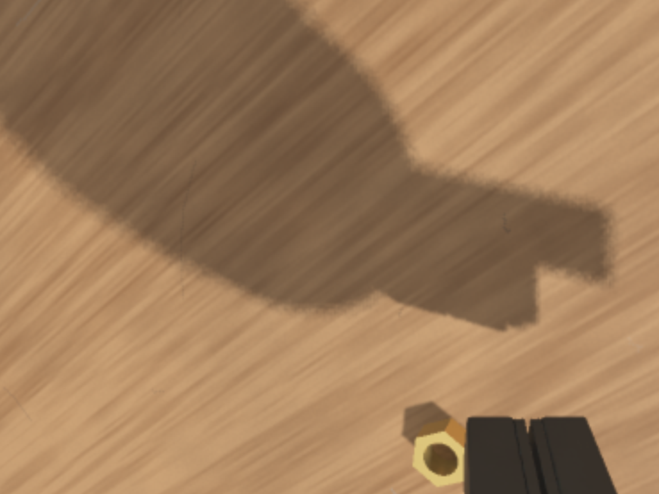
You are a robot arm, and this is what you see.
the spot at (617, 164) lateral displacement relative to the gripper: Right 22 millimetres.
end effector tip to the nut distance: 45 millimetres.
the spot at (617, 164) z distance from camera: 139 millimetres.
